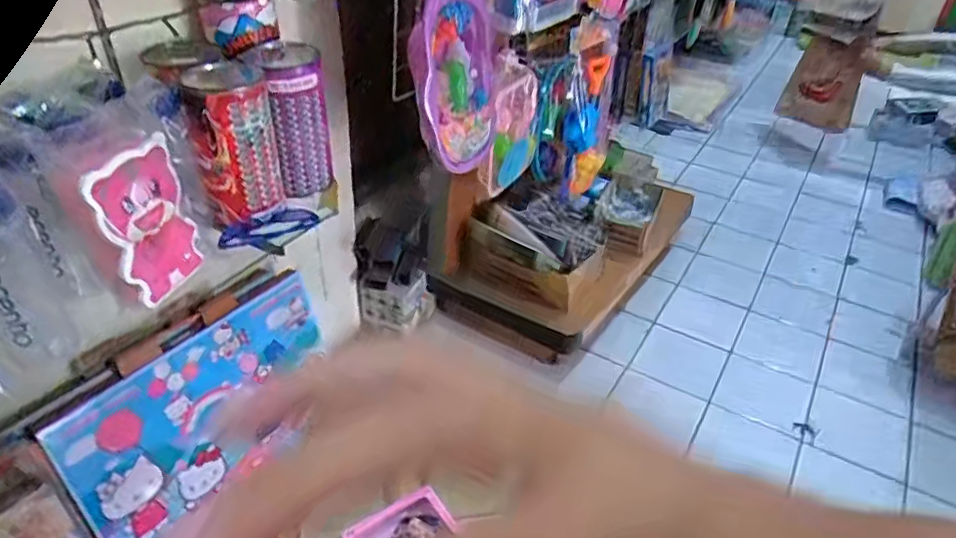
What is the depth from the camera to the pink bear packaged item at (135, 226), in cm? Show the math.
Edges: (116, 153), (178, 286)
Physical size across the line of sight ≈ 16.8 cm
Apparent size = sqrt((178 - 116)^2 + (286 - 153)^2) = 147 px
Focal length ≈ 640 px
Distance from the camera = focal length * physical size / apparent size = 640 * 16.8 / 147 = 73.1 cm
